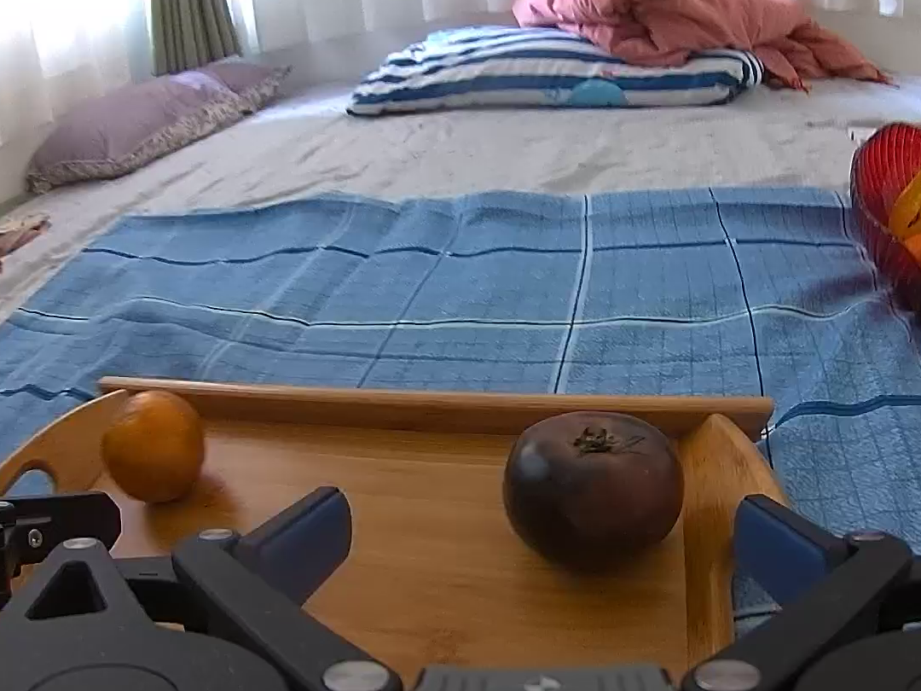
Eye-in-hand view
Am I right that the dark purple fruit @ (593,490) is wider than 27 millimetres?
[1] No [2] Yes
[2]

How far does the pink blanket @ (672,8) sit from the striped pillow @ (553,76)?
[1] 226 millimetres [2] 136 millimetres [3] 621 millimetres [4] 374 millimetres
[1]

Quick one: depth of the red bowl @ (885,157)?
[1] 216 millimetres [2] 419 millimetres
[2]

Figure out whether the dark purple fruit @ (593,490) or the pink blanket @ (672,8) is nearer the camera.
[1] the pink blanket [2] the dark purple fruit
[2]

Need the closer of the striped pillow @ (553,76) and the blue checked cloth @ (638,276) to the camera.
[1] the striped pillow [2] the blue checked cloth
[2]

